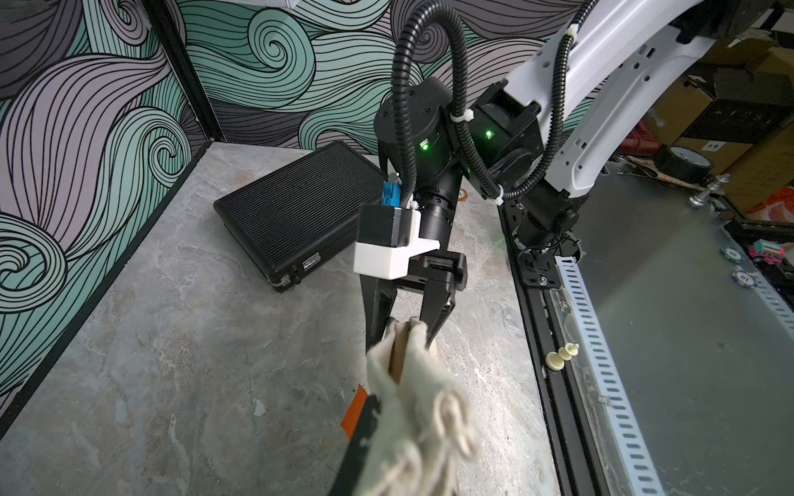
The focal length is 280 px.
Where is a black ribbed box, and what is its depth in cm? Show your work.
Position in the image: (290, 215)
Edge pixels: (245, 250), (366, 159)
Apparent size = √((366 - 245)² + (250 - 159)²) = 151 px
Real size ≈ 29.1 cm
Distance = focal length × real size / apparent size = 280 × 29.1 / 151 = 54.0 cm
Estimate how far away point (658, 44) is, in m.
0.301
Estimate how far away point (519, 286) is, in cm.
50.5
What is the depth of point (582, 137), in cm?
38.7
